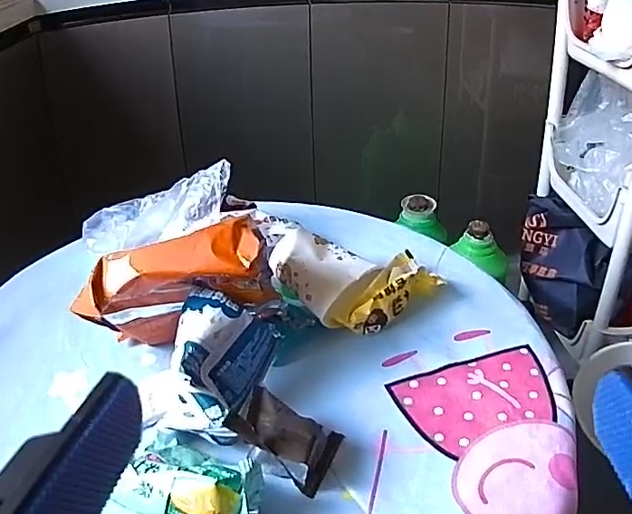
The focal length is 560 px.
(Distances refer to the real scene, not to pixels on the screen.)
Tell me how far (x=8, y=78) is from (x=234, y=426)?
967mm

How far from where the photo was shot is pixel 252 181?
1.299 meters

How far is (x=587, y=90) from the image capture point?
0.995 m

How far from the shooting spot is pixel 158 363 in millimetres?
452

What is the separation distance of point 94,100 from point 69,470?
1.234m

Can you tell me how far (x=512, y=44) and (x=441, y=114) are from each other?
237 mm

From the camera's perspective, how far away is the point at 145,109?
118.6cm

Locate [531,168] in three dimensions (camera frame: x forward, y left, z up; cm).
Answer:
(133.2, -54.7, 22.3)

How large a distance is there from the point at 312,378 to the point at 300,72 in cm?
88.6

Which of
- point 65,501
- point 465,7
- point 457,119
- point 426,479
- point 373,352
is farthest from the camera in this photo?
point 457,119

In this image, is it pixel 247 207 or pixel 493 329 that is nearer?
pixel 493 329

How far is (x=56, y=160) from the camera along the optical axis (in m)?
1.211

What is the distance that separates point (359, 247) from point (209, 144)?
76.6cm

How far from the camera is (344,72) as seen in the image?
3.838 ft

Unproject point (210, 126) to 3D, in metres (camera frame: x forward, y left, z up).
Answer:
(1.219, 0.242, 0.290)

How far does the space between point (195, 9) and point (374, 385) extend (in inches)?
37.41

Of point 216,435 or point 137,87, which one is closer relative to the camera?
point 216,435

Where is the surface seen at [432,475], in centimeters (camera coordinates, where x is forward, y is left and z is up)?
(34.5, -7.4, -14.7)

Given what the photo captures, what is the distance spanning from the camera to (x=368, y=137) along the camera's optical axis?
4.132ft

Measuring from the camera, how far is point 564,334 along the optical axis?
3.420 ft

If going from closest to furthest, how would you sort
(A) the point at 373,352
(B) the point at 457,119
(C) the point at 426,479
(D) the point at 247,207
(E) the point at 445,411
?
(C) the point at 426,479, (E) the point at 445,411, (A) the point at 373,352, (D) the point at 247,207, (B) the point at 457,119

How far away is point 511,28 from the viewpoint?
1.127m
